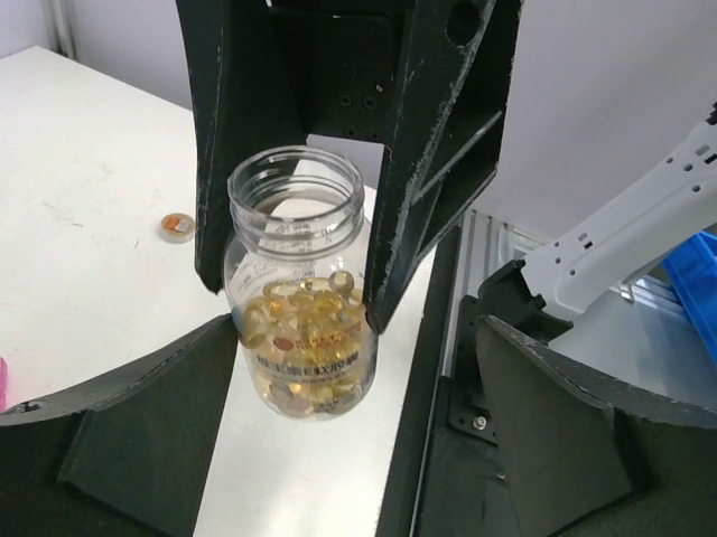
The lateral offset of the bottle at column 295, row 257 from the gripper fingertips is 15 millimetres left.
